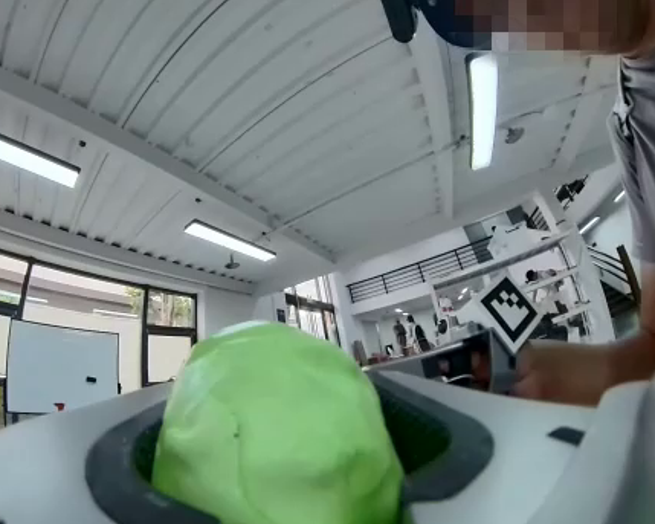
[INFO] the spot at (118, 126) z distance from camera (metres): 1.1
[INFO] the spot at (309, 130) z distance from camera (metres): 1.7
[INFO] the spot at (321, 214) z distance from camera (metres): 2.9
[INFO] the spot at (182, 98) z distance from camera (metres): 1.2
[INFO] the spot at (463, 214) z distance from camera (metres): 3.3
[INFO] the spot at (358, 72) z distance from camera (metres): 1.4
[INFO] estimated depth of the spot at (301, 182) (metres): 2.3
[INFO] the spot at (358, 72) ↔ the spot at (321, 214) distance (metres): 1.8
